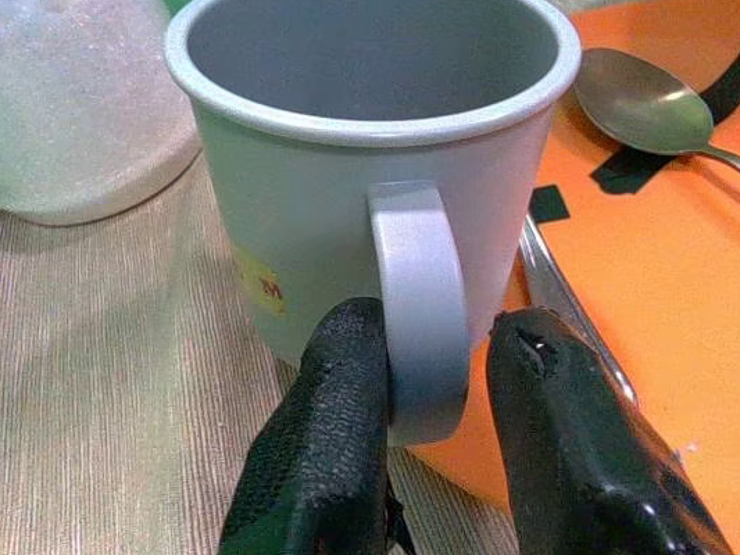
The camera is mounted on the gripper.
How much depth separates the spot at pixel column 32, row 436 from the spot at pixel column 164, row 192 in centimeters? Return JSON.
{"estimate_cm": 6.4}
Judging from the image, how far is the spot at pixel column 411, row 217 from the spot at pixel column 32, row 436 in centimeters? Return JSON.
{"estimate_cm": 14.5}
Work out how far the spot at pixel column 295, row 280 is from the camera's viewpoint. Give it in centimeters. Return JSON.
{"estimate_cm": 12.5}
